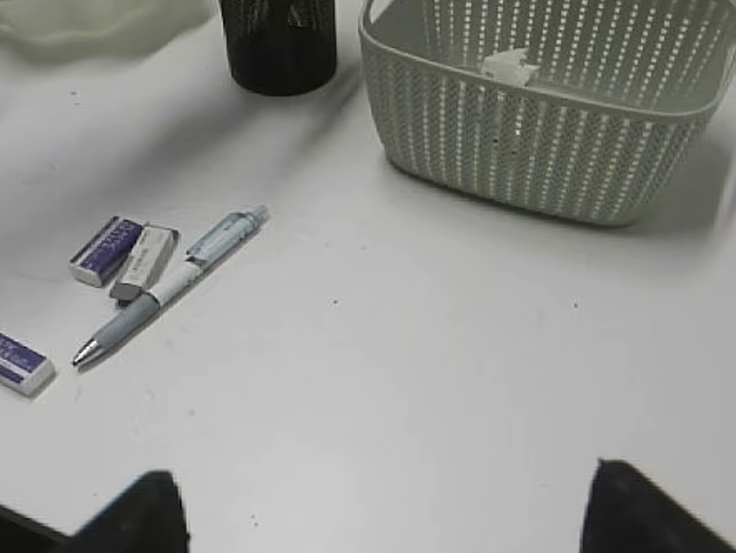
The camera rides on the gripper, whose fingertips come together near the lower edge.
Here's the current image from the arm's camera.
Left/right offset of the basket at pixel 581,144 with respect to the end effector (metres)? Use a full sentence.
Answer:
To line the gripper up with the basket at pixel 581,144, it needs to move 0.108 metres right.
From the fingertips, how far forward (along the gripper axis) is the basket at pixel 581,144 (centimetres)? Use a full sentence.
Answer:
To be level with the basket at pixel 581,144, the gripper must still advance 33.8 centimetres.
